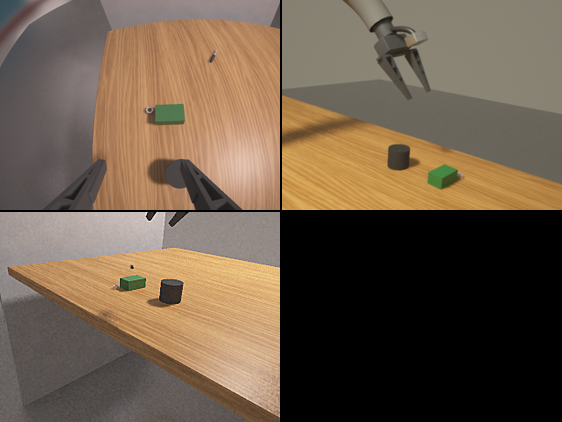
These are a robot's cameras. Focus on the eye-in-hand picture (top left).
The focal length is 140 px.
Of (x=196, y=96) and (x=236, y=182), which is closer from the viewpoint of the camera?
(x=236, y=182)

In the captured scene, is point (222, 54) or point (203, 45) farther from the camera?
point (203, 45)

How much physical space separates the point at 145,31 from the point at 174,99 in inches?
12.04

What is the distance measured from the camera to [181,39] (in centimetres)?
42.1

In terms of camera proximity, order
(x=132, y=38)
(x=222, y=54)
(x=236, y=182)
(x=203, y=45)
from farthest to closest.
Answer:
(x=132, y=38) → (x=203, y=45) → (x=222, y=54) → (x=236, y=182)

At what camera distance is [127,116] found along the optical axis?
33.5cm

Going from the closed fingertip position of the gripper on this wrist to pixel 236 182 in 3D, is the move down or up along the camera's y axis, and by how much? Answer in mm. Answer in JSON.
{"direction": "down", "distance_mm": 119}

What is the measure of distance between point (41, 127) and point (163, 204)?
1.53 m

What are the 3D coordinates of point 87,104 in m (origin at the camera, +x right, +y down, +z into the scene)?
(-0.498, -0.008, 1.249)

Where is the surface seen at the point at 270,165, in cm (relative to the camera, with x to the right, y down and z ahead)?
(32.5, 15.0, 20.7)

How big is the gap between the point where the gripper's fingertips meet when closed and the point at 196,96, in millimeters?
264

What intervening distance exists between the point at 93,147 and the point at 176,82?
27.2 centimetres

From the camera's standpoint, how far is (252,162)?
0.23 meters

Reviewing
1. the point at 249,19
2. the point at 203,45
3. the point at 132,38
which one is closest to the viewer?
the point at 203,45

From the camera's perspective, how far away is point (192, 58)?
1.239 feet

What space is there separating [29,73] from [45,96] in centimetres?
89.9

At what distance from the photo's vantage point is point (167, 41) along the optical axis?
1.394 feet

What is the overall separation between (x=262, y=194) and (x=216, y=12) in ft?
2.48

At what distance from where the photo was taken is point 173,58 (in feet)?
1.27

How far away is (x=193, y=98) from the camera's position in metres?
0.32

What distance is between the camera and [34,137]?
1.21m

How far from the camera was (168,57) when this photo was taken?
0.39 meters

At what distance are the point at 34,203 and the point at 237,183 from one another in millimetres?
1722

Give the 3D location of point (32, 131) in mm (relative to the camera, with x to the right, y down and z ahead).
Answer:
(-1249, 304, 1252)

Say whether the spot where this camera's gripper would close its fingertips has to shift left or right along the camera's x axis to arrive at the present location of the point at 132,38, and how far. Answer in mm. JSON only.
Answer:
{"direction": "left", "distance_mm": 32}

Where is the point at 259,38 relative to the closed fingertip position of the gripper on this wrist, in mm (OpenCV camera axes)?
(497, -335, 264)

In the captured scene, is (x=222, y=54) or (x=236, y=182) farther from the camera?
(x=222, y=54)
